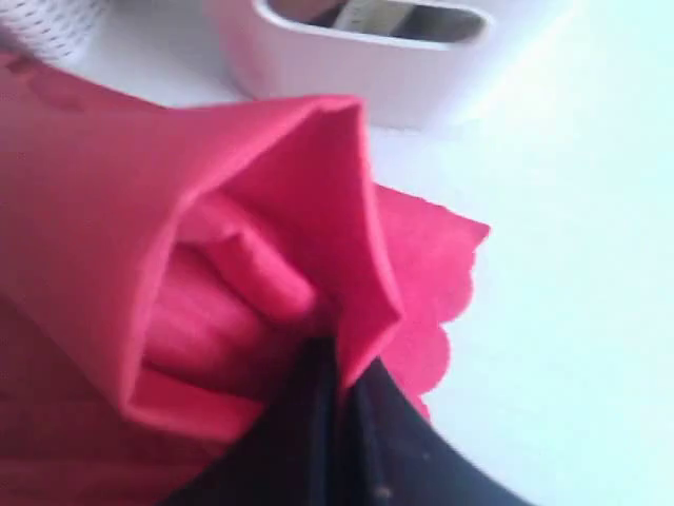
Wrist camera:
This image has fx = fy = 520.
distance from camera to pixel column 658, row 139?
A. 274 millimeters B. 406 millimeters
A

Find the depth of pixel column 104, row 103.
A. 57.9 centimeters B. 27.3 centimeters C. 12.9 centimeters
B

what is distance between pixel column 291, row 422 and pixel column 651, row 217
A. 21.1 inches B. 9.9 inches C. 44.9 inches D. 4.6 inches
B

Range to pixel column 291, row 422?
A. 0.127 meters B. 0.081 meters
B

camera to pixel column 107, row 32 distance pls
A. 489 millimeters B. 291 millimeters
B

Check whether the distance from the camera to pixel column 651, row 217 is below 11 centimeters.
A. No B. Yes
A

